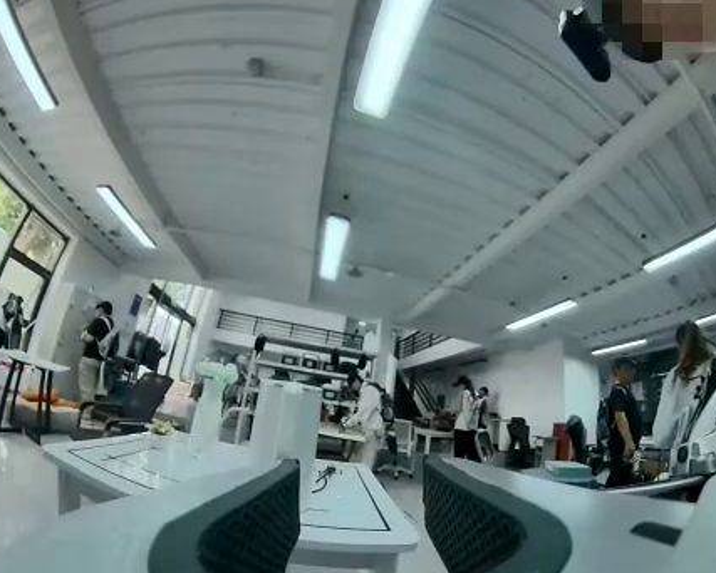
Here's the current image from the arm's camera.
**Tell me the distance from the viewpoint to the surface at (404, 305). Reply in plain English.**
Looking through the camera, the surface at (404, 305) is about 4.60 m away.

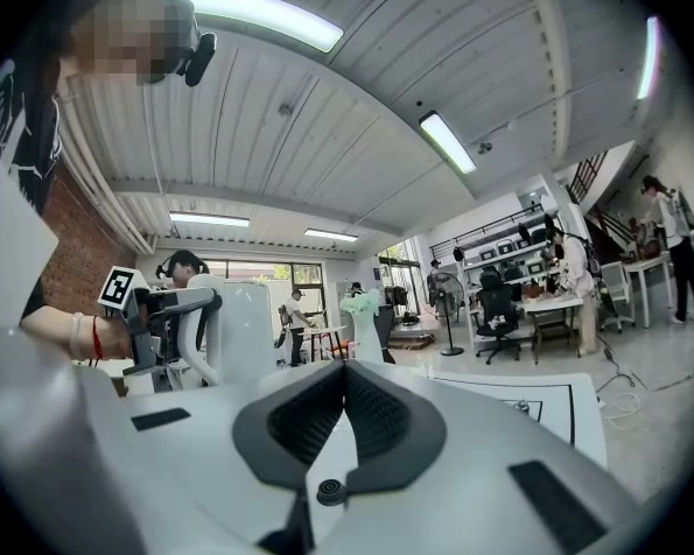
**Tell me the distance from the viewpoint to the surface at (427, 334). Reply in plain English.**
Looking through the camera, the surface at (427, 334) is about 3.74 m away.

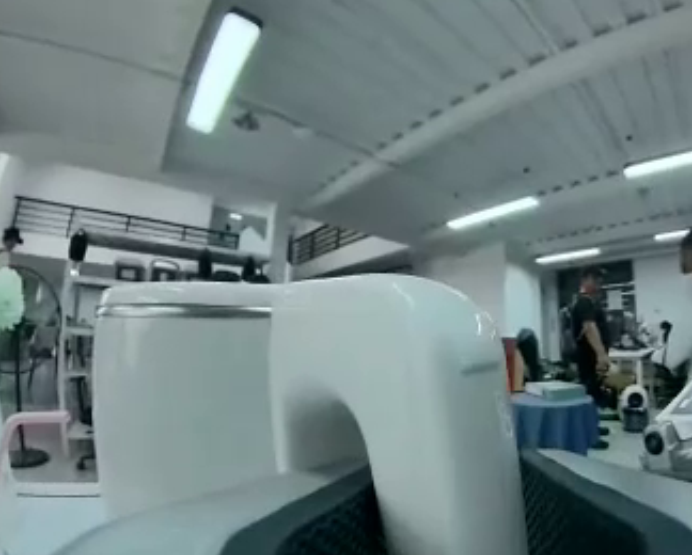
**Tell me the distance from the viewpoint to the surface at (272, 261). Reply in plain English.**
Looking through the camera, the surface at (272, 261) is about 3.92 m away.

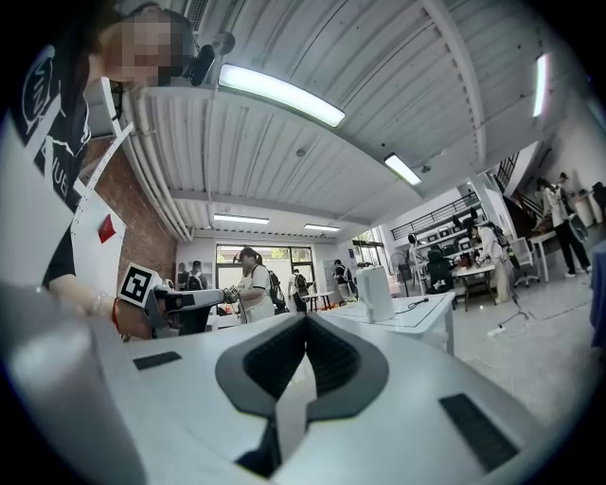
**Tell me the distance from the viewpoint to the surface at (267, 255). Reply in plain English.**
Looking through the camera, the surface at (267, 255) is about 4.83 m away.

